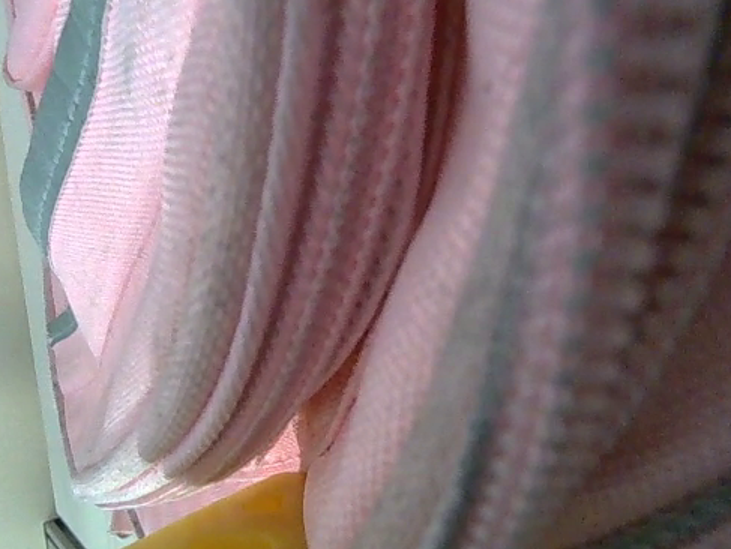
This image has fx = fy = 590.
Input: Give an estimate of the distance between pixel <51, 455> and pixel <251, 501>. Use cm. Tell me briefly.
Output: 69.9 centimeters or so.
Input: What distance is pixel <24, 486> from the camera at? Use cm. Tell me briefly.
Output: About 70.3 centimeters from the camera.
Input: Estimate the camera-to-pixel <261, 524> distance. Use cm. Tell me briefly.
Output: It's 7.2 centimeters away.
